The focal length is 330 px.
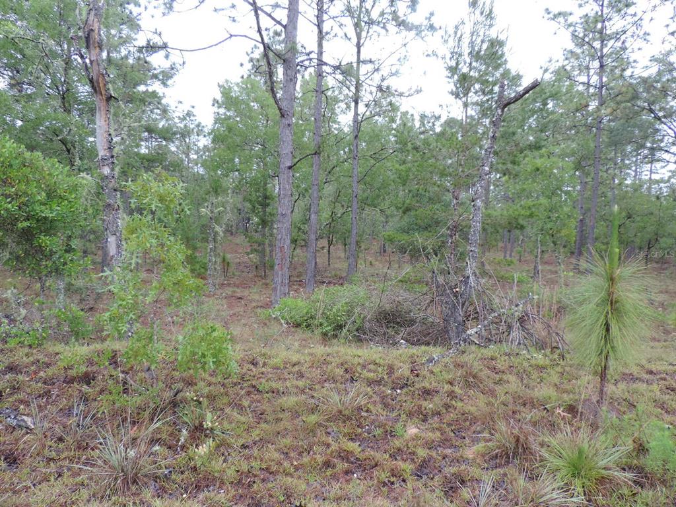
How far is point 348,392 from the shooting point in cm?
340

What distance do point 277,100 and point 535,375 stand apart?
19.9ft

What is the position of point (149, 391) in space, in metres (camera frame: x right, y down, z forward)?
(-1.68, 1.23, 2.98)

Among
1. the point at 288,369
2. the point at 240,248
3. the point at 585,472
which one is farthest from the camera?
the point at 240,248

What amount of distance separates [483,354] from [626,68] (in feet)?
46.0

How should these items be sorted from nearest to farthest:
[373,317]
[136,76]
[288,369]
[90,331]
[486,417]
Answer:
[486,417] < [288,369] < [90,331] < [373,317] < [136,76]

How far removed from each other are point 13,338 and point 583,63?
19.2 m

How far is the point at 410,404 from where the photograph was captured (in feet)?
10.8

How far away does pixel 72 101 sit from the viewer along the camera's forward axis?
33.8 feet

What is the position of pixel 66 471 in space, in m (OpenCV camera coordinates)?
(-1.91, 1.53, 2.35)

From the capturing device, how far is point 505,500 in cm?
215

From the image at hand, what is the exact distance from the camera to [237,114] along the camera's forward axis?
567 inches

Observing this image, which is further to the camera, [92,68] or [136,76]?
[136,76]

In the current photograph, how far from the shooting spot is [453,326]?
5.10 metres

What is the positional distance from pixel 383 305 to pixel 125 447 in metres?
4.90

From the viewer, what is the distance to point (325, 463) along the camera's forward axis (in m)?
2.55

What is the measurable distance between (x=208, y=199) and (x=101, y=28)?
378 inches

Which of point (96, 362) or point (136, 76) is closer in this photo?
point (96, 362)

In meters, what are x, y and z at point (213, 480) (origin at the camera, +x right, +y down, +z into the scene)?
(-0.87, 1.59, 2.35)

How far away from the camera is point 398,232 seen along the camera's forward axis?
12211mm

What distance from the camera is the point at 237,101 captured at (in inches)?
562

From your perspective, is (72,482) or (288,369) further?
(288,369)

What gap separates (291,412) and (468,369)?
78.8 inches
